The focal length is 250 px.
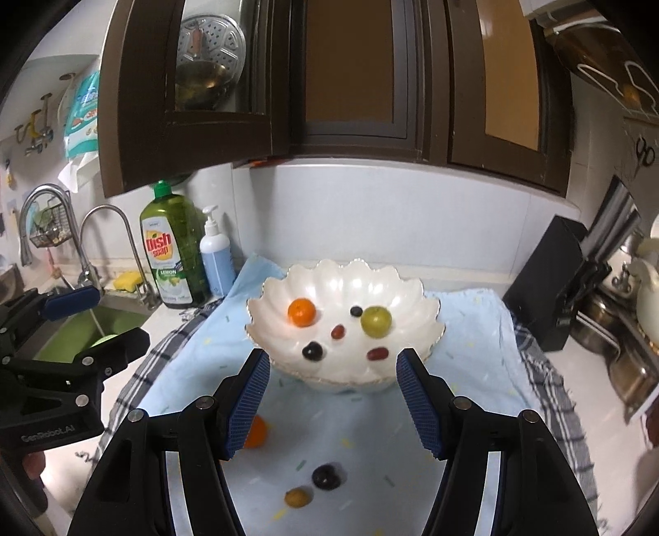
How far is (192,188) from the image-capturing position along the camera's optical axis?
0.436 meters

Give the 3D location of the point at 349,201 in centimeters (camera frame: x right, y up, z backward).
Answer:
(2.8, 14.7, -43.5)

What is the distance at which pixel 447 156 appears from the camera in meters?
0.433

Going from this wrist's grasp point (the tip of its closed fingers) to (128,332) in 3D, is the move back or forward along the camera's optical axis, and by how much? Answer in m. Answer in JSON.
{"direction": "back", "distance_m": 0.021}

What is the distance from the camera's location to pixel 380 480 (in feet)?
0.661

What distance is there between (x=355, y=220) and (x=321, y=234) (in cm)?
6.9

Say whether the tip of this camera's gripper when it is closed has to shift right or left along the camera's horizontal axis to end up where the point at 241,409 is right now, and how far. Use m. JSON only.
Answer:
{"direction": "left", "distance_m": 0.034}

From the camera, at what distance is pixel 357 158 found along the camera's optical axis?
0.440 metres

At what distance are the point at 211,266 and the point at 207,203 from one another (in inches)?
5.27

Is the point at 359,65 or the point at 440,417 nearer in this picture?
the point at 440,417

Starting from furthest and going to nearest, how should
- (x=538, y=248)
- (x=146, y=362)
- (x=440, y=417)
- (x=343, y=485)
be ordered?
(x=538, y=248) > (x=146, y=362) > (x=343, y=485) > (x=440, y=417)

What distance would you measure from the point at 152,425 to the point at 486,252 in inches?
22.12

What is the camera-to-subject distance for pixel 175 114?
0.184 meters

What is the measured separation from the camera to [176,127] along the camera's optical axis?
193mm

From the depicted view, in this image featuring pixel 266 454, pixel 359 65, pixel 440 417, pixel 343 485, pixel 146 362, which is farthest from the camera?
pixel 359 65

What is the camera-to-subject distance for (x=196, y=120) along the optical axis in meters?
0.215

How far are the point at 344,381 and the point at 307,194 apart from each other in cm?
31.6

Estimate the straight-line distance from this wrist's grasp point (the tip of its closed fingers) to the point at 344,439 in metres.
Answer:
0.184

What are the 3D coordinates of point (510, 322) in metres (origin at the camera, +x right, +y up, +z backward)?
(0.331, -0.072, -0.387)

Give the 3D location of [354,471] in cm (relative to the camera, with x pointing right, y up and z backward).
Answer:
(2.2, -19.7, -21.3)

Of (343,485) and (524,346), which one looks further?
(524,346)

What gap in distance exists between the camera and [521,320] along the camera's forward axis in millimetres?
394

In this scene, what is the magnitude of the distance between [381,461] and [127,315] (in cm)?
60.8

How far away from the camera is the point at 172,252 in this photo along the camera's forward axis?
38.8 cm

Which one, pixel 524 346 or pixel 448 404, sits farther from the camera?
pixel 524 346

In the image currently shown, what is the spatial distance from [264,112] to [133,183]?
10.20 inches

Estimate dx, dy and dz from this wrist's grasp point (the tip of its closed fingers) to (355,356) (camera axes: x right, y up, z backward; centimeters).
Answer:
(3.1, -6.8, -22.5)
